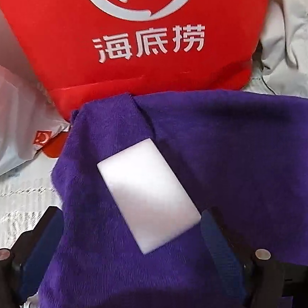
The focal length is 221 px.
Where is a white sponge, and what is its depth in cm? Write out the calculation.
Location: (148, 198)
Edges: (119, 210), (177, 178)
Size in pixels = sqrt((177 - 119)^2 + (210 - 178)^2) = 66 px
Actual size ≈ 4.9 cm
Distance from the camera = focal length * actual size / size in pixels = 221 * 4.9 / 66 = 16.4 cm
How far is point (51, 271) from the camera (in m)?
0.137
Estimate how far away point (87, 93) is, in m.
0.219
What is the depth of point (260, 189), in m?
0.182
